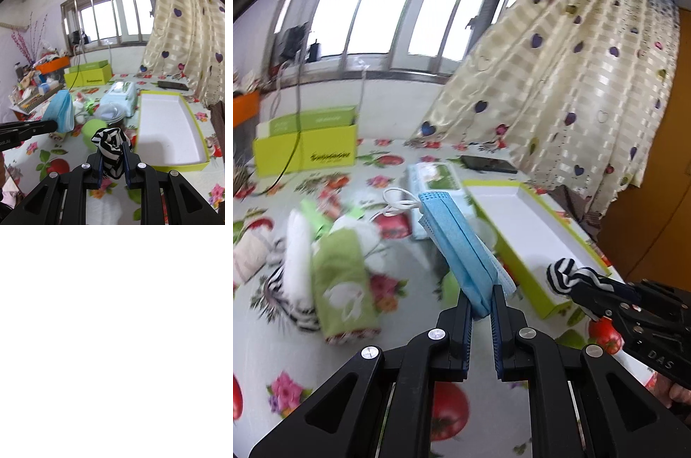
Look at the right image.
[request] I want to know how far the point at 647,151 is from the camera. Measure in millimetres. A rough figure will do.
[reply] About 680 mm.
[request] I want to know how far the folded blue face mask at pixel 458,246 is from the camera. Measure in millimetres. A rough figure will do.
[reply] About 116 mm.
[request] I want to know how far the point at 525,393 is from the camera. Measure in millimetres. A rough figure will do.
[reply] About 164 mm.
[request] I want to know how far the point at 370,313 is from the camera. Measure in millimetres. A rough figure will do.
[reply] About 172 mm.
